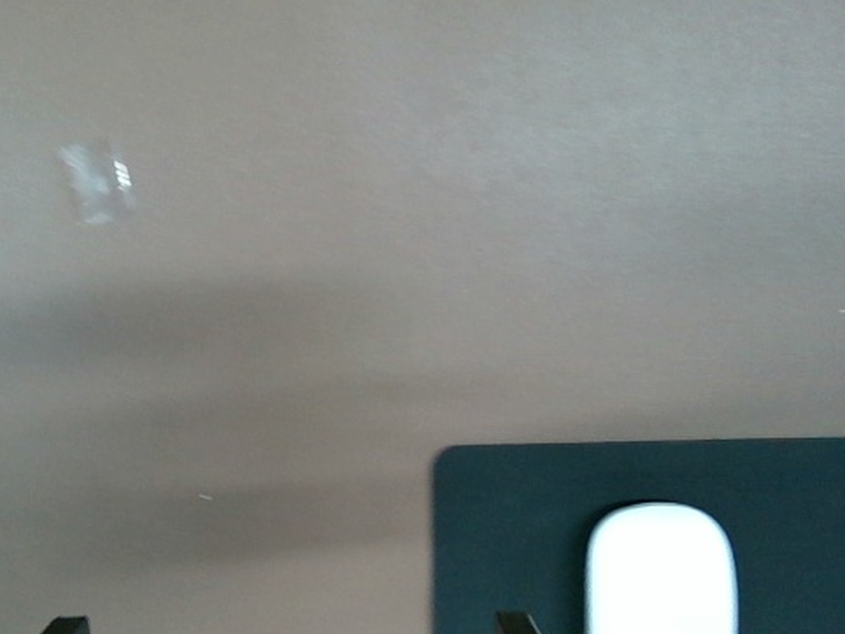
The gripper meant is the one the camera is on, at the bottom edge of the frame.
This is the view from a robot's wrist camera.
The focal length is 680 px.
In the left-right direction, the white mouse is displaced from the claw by 0.142 m to the right.
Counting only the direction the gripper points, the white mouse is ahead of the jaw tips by 0.108 m.
